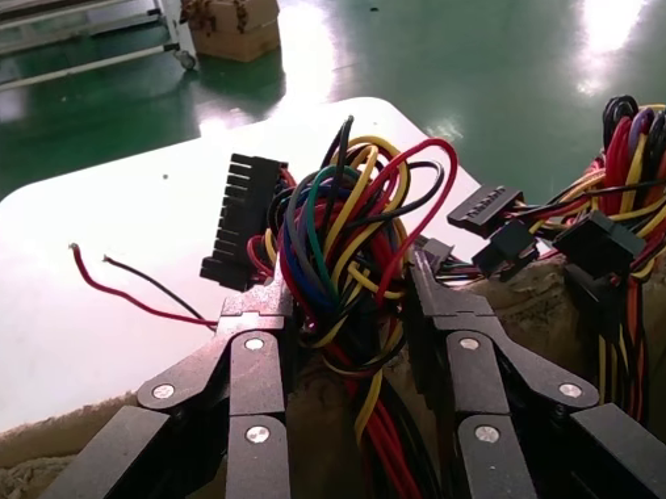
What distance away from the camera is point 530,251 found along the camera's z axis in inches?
7.49

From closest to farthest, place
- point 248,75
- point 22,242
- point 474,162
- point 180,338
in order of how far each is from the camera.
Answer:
point 180,338
point 22,242
point 474,162
point 248,75

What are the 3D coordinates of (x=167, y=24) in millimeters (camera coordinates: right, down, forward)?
(-779, -1058, 2685)

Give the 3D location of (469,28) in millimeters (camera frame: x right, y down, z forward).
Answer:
(642, -1043, 2751)

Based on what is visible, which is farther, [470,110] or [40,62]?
[40,62]

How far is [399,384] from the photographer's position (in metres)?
0.184

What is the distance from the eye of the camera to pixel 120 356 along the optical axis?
1.738ft

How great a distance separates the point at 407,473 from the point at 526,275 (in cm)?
7.6

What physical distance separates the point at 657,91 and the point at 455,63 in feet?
2.555

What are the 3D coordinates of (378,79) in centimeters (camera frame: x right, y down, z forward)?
(19.1, -71.6, 244.5)

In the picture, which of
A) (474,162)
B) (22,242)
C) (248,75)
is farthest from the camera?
(248,75)

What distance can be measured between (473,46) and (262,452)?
276.1 centimetres

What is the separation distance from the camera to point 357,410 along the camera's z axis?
17.6 cm

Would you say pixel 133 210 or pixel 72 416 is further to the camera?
pixel 133 210

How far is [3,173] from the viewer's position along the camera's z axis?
215.0 centimetres

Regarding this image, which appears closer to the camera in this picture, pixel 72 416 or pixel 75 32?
pixel 72 416

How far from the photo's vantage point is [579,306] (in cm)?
19.3

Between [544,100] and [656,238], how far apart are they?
2207mm

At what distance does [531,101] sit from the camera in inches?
86.47

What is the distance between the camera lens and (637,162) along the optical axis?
170 mm

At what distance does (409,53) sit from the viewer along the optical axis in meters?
2.604

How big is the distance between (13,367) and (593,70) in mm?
2395

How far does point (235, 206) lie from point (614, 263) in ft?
0.404
